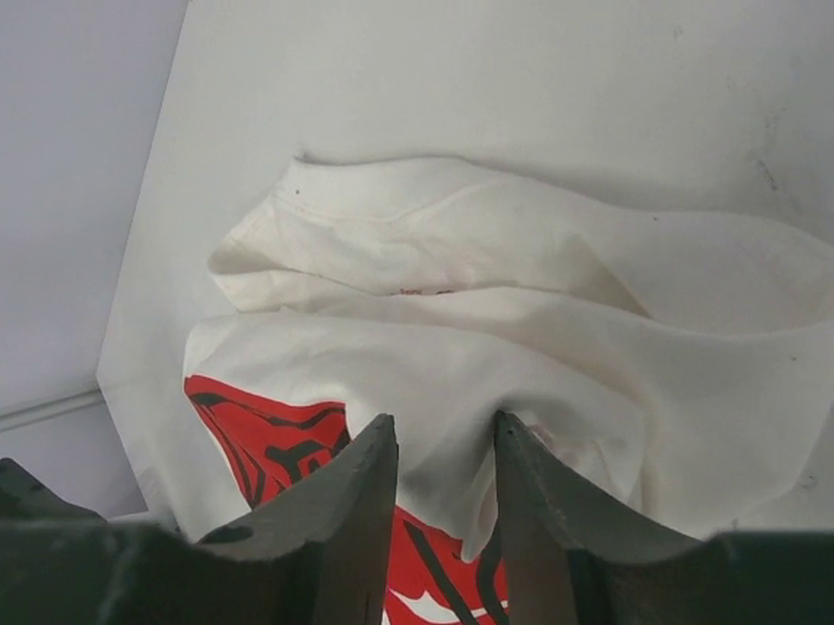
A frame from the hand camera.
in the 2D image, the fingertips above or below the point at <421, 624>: above
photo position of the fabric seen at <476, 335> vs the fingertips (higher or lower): higher
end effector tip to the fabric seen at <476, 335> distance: 33 mm
